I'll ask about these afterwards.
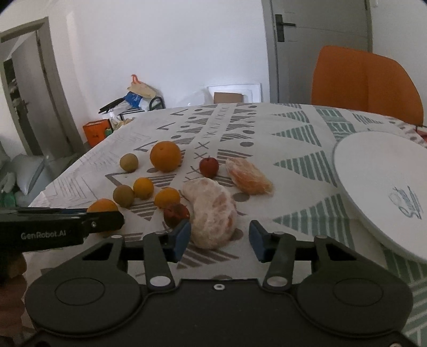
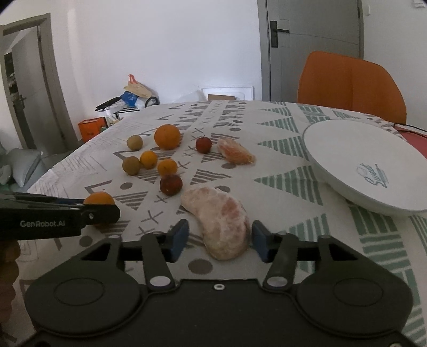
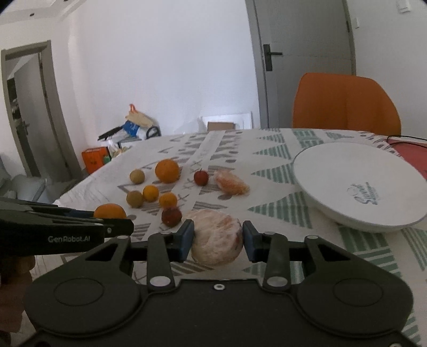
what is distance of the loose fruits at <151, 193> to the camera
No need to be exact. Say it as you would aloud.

twenty-eight centimetres

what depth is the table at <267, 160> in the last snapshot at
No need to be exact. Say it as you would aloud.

thirty-four centimetres

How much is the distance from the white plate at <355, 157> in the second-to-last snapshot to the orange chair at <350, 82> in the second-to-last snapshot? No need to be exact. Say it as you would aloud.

fifty-seven centimetres

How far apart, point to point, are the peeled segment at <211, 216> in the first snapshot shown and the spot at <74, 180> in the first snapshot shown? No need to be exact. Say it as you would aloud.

twenty-seven centimetres

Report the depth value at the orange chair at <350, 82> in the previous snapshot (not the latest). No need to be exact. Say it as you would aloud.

fifty-eight centimetres

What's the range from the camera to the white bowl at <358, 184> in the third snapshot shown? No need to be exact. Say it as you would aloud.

twenty-four centimetres

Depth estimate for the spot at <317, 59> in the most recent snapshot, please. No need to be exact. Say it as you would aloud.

one hundred twenty-eight centimetres

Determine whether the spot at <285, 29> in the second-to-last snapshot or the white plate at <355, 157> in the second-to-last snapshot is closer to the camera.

the white plate at <355, 157> in the second-to-last snapshot

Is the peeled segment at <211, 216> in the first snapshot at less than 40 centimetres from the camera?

yes

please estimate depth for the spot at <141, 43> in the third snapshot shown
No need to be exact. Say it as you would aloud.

one hundred fifty-two centimetres

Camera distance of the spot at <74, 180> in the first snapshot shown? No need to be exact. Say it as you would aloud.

twenty-eight centimetres

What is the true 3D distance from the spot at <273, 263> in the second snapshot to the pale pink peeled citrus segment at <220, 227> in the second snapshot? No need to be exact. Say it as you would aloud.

eight centimetres

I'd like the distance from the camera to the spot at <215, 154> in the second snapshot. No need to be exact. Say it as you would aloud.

twenty-eight centimetres

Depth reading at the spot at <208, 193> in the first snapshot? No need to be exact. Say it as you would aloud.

nineteen centimetres

